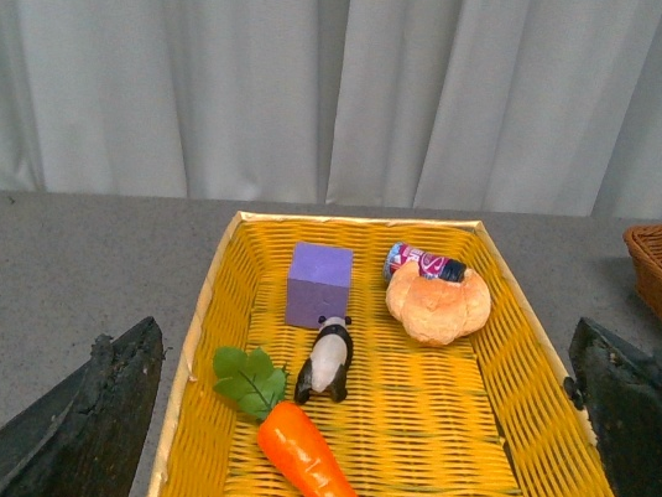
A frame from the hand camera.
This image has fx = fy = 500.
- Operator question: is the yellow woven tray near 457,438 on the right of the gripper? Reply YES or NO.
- YES
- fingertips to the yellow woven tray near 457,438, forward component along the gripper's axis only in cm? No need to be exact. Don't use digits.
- nineteen centimetres
